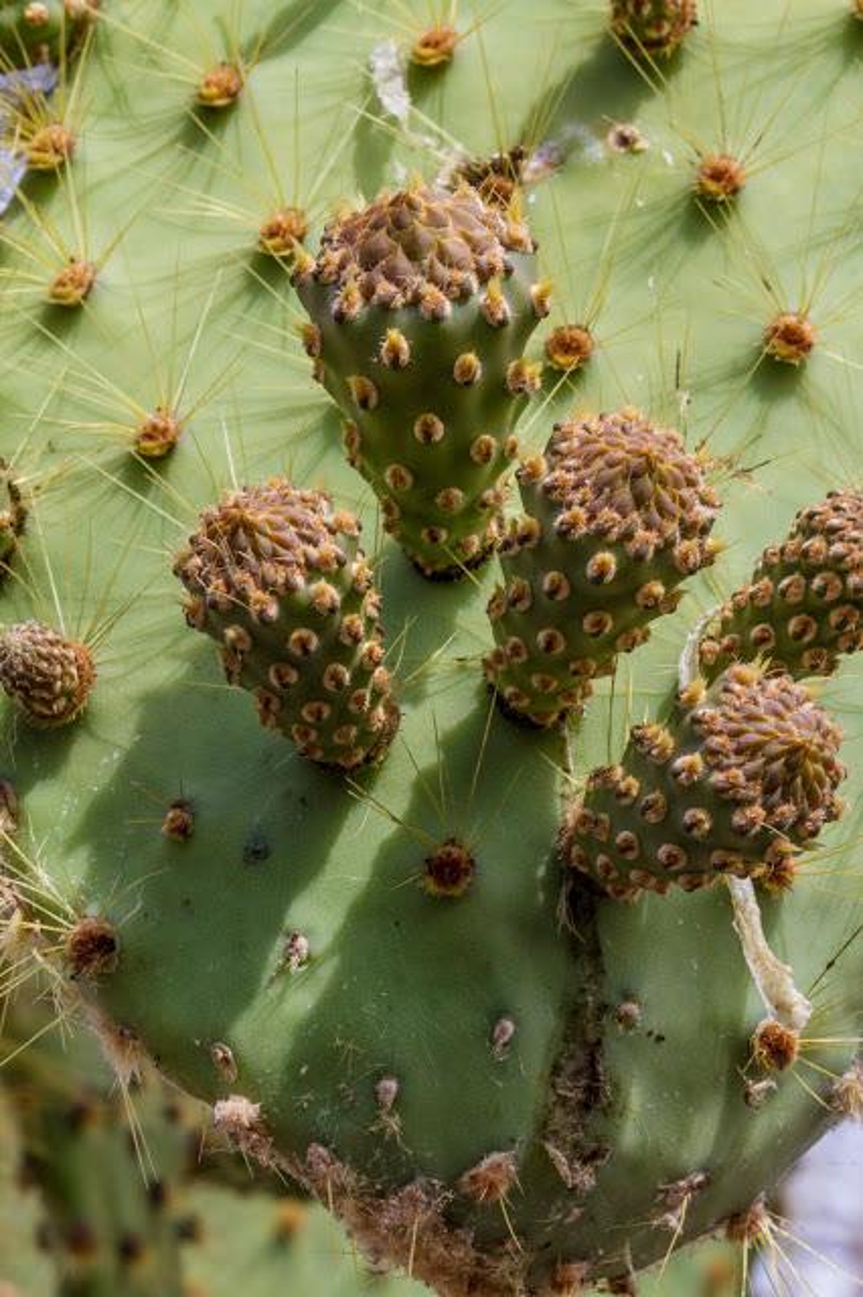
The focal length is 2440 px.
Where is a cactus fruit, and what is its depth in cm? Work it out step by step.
Position in the image: (428, 359)
Edges: (416, 185), (444, 574)
Apparent size = √((444 − 416)² + (574 − 185)²) = 390 px
Physical size ≈ 4.7 cm
Distance from the camera = focal length × physical size / apparent size = 2440 × 4.7 / 390 = 29.4 cm
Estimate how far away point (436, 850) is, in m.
0.329
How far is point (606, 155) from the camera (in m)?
0.383
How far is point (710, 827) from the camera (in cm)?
28.6
